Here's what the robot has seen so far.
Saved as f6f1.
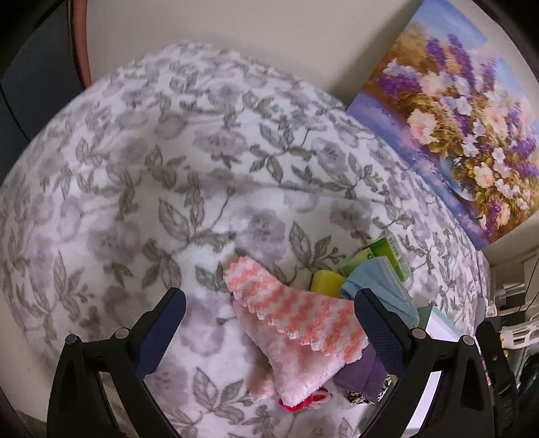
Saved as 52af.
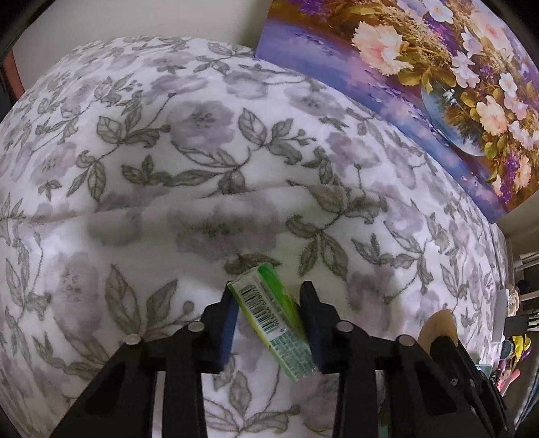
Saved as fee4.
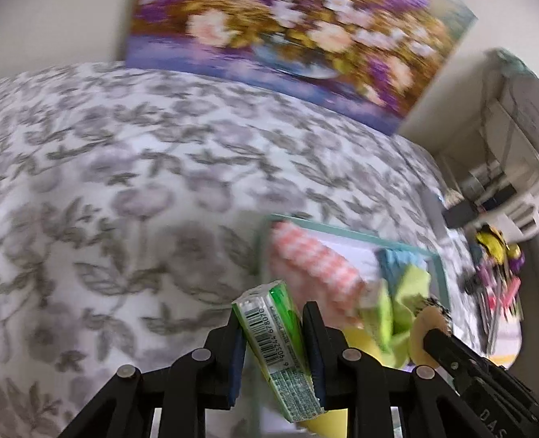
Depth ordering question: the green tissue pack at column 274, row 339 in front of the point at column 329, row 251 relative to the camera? Yes.
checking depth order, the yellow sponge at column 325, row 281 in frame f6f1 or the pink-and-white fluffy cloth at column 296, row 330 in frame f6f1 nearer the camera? The pink-and-white fluffy cloth.
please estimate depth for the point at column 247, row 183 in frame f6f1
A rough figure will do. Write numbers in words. Twenty-four centimetres.
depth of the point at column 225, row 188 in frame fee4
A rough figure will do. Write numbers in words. Twenty-eight centimetres.
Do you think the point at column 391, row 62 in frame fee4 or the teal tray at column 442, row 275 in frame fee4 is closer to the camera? The teal tray at column 442, row 275 in frame fee4.
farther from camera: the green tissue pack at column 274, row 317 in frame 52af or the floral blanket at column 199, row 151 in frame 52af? The floral blanket.
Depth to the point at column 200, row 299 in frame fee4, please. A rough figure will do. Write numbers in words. Twenty-one centimetres.
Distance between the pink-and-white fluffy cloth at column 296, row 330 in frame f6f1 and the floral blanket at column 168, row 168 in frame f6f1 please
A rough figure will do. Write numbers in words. Twenty-three centimetres.
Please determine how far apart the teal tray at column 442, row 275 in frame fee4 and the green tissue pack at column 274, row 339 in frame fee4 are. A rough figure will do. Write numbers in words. Thirty-five centimetres.
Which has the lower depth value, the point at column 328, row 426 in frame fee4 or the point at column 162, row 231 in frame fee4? The point at column 328, row 426 in frame fee4.
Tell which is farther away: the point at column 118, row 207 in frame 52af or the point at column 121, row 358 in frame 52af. The point at column 118, row 207 in frame 52af.
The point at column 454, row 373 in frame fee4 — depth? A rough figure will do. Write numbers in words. Ten centimetres.
